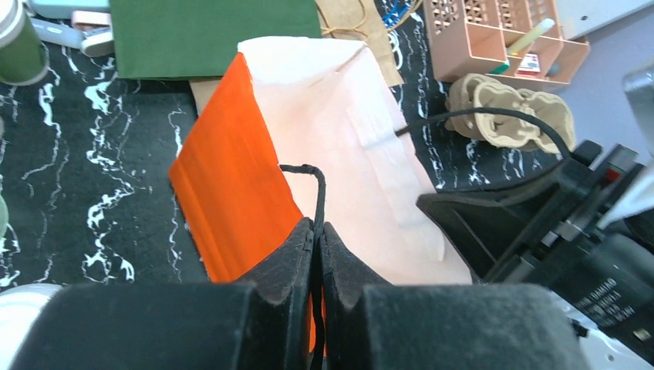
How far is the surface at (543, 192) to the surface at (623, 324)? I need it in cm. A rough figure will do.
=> 8 cm.
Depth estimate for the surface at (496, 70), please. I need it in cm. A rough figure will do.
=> 61 cm.
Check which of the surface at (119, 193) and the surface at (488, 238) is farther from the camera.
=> The surface at (119, 193).
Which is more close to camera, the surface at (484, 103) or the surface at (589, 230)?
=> The surface at (589, 230).
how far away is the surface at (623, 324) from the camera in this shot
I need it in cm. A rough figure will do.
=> 17 cm.
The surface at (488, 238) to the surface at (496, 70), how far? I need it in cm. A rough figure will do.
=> 51 cm.
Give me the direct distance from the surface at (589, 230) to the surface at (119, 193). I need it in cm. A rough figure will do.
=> 45 cm.
